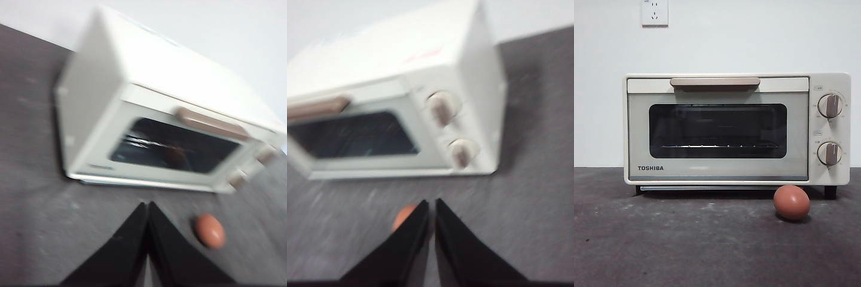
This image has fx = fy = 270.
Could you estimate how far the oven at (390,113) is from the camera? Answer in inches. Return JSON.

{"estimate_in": 13.3}

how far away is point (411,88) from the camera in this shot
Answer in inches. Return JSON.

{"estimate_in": 11.5}

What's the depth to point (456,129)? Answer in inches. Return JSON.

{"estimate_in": 12.6}

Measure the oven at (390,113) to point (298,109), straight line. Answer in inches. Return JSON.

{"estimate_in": 4.7}

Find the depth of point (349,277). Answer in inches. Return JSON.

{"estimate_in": 2.7}

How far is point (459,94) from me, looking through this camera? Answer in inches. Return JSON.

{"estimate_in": 11.1}

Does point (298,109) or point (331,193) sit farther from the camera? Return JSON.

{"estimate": "point (331,193)"}

